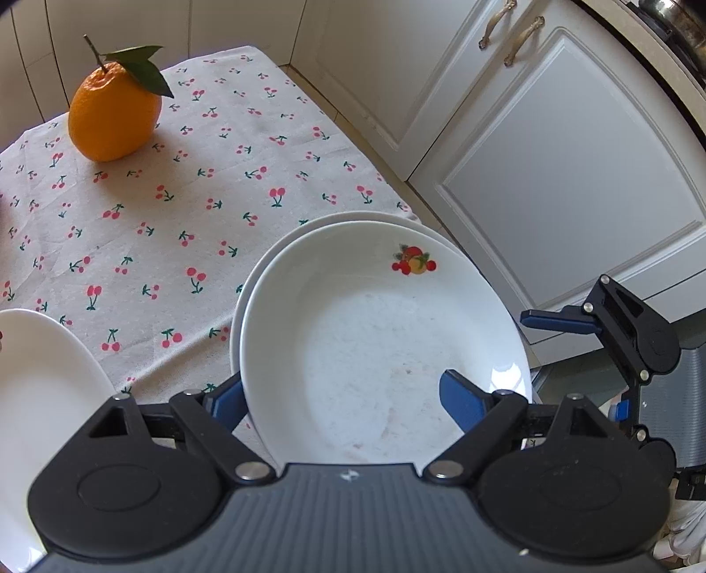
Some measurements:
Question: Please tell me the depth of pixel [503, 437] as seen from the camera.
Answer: 0.070m

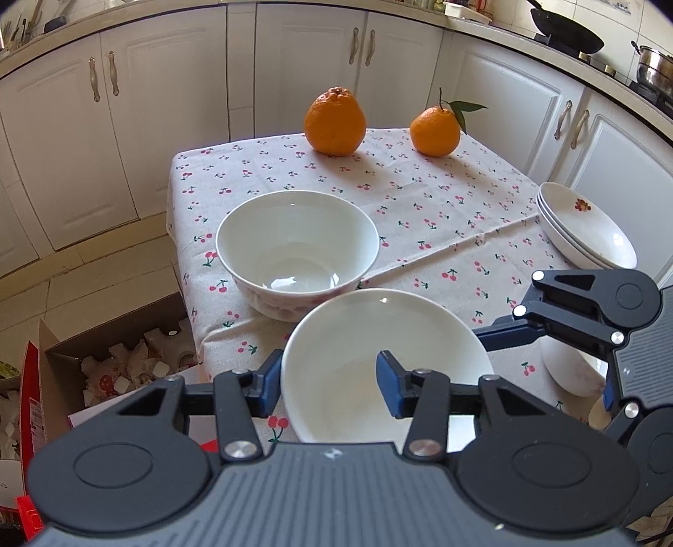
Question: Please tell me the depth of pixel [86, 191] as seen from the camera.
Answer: 0.763m

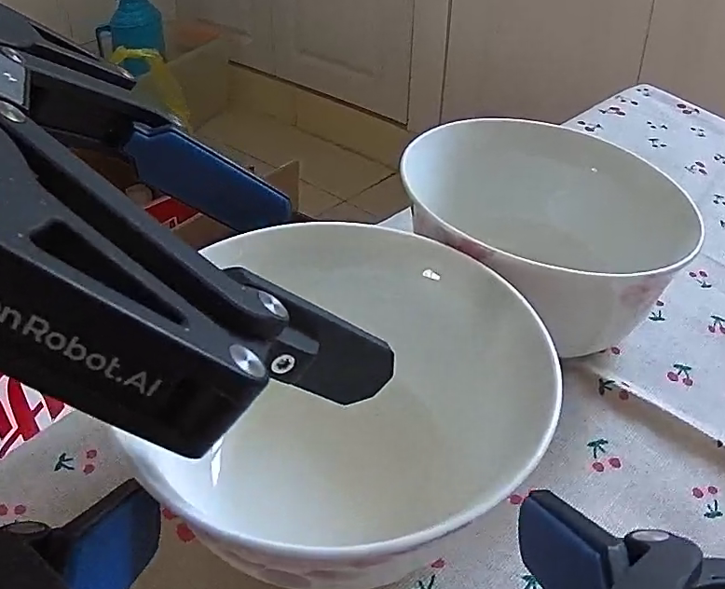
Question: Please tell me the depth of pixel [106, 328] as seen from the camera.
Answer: 0.093m

